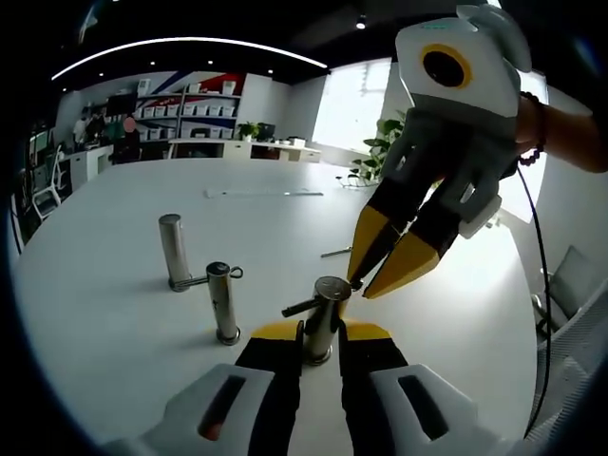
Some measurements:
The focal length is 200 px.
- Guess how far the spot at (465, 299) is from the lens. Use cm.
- 21.0 cm
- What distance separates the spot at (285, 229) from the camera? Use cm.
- 29.7 cm
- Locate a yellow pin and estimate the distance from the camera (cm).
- yellow pin not found
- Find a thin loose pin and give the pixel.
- (334, 251)
